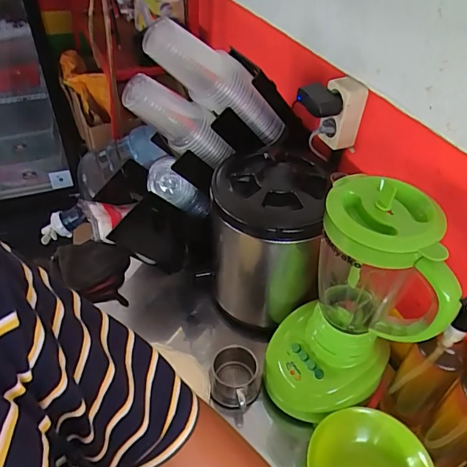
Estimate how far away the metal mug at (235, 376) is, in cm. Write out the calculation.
Endpoints: (235, 344), (235, 409)
Physical size: about 10.8 cm
Size in the image = 409 - 344 = 65 px
Focal length: about 420 px
Distance = focal length * physical size / size in the image = 420 * 10.8 / 65 = 69.8 cm
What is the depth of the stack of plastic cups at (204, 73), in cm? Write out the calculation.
Endpoints: (142, 39), (284, 124)
Physical size: about 27.9 cm
Size in the image = sqrt((284 - 142)^2 + (124 - 39)^2) = 165 px
Distance = focal length * physical size / size in the image = 420 * 27.9 / 165 = 71.0 cm
